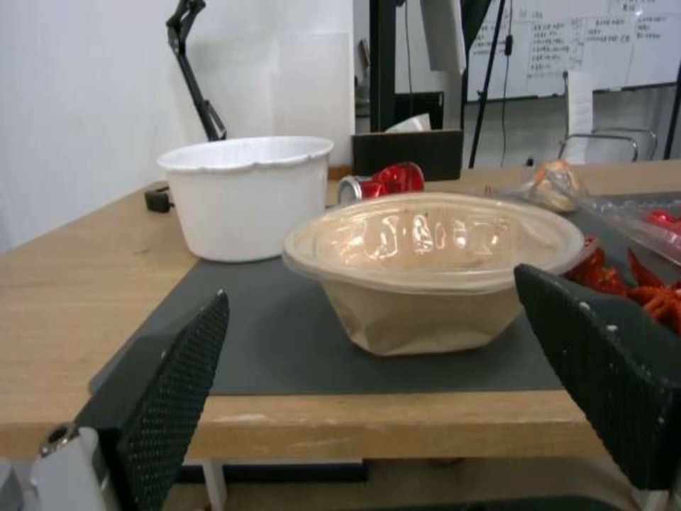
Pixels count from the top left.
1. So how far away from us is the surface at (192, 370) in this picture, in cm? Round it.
roughly 9 cm
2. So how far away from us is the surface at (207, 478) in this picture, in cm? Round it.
roughly 102 cm
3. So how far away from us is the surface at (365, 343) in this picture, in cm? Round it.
roughly 25 cm
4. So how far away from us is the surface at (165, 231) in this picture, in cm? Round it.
roughly 53 cm
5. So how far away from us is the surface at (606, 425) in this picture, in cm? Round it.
roughly 8 cm
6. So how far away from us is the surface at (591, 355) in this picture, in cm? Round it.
roughly 8 cm
